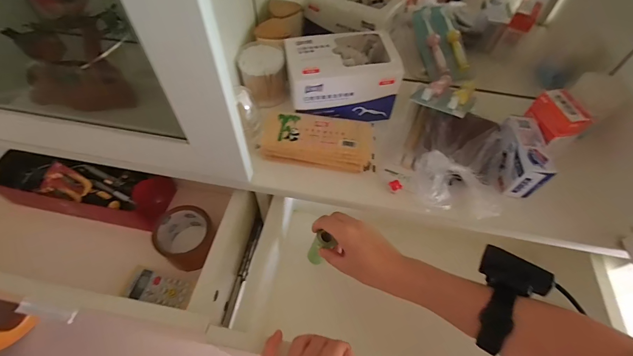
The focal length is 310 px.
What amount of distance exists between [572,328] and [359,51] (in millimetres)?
445

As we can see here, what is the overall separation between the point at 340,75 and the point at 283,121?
0.10 meters

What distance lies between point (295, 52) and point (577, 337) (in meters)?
0.46

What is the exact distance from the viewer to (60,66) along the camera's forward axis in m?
0.48

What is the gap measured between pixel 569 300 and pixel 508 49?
479mm

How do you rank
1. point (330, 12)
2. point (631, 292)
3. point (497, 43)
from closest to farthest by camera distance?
point (631, 292)
point (330, 12)
point (497, 43)

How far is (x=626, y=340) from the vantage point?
0.28 metres

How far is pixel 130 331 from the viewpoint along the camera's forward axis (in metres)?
1.34

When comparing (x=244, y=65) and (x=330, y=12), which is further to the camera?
(x=330, y=12)

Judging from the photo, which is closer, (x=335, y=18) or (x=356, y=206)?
(x=356, y=206)

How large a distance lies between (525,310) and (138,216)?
55.3 cm

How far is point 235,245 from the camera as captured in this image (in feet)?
1.68

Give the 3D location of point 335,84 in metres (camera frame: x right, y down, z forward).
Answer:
(0.026, -0.130, 0.439)

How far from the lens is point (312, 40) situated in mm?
471

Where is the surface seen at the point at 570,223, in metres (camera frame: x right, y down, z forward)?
(0.455, 0.081, 0.560)

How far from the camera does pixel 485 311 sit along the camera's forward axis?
1.075ft

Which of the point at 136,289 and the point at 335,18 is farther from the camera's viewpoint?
the point at 335,18

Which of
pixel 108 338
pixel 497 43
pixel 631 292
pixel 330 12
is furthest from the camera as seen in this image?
pixel 108 338

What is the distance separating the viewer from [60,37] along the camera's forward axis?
454 mm

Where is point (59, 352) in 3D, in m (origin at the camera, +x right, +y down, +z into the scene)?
(-0.930, 0.633, 1.133)

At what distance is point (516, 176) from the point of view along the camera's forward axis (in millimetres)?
416

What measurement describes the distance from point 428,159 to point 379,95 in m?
0.12

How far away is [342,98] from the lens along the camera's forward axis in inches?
18.17
